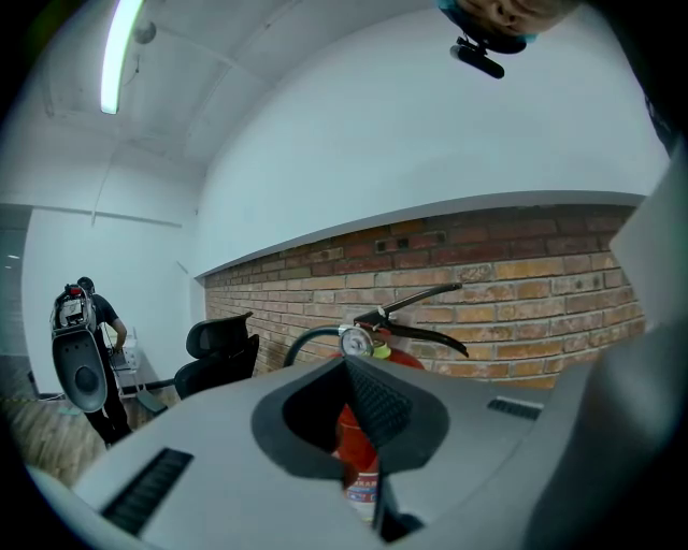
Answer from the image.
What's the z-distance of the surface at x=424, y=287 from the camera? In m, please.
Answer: 0.478
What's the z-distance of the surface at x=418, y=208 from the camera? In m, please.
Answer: 0.376
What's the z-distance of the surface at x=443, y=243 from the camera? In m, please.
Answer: 0.448
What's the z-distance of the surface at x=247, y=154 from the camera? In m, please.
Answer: 0.933
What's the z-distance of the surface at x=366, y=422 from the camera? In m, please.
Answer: 0.078
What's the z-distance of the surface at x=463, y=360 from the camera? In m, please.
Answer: 0.393
